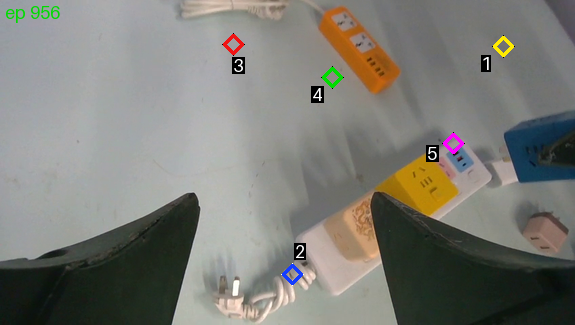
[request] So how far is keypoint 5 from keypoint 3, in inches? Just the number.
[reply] 14.7
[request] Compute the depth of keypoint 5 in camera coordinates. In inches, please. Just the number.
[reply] 17.2
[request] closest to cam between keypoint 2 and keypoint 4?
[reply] keypoint 2
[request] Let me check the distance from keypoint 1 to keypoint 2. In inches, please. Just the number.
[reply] 24.9
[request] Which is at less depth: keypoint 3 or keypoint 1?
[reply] keypoint 3
